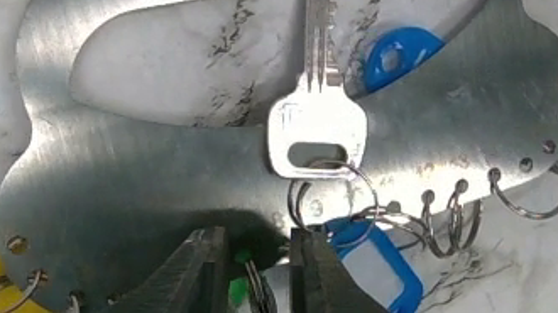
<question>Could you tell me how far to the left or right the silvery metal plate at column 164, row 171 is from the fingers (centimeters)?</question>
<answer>Left: 2.2 cm.</answer>
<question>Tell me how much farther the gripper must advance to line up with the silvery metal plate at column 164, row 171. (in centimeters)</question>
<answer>1.6 cm.</answer>
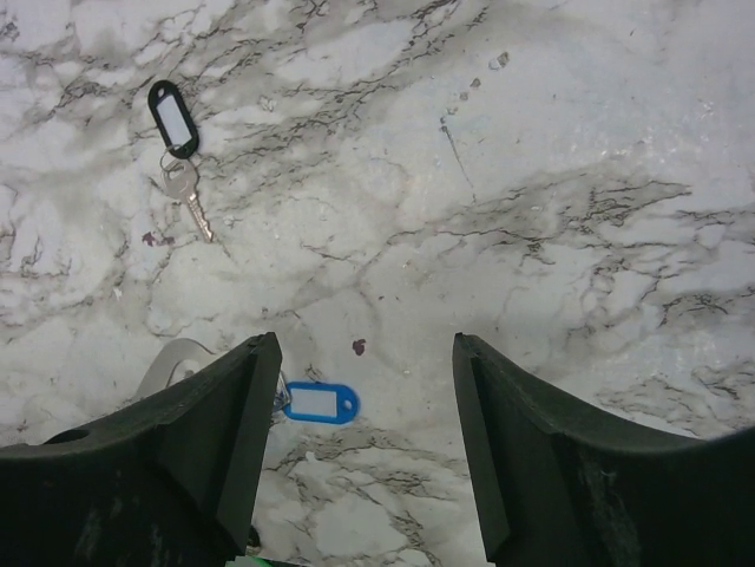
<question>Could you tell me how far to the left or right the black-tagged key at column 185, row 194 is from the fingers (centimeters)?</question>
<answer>Left: 11.0 cm.</answer>
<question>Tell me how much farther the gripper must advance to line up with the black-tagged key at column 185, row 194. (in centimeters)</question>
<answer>13.9 cm.</answer>
